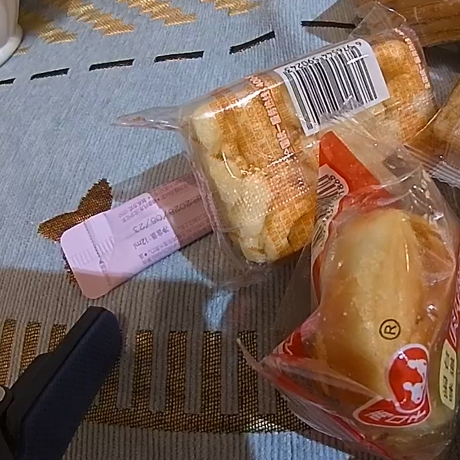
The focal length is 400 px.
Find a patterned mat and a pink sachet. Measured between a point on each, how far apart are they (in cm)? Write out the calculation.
Patterned mat: at (28, 179), depth ~ 14.7 cm
Pink sachet: at (133, 236), depth ~ 12.1 cm
Difference in the image plane ~ 6.6 cm
Depth difference = 14.7 - 12.1 = 2.6 cm
Straight-line distance = sqrt(difference in the image plane**2 + depth difference**2) = sqrt(6.6**2 + 2.6**2) = 7.1 cm
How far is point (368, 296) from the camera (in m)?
0.07
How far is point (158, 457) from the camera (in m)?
0.09
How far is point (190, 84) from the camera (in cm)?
17.7
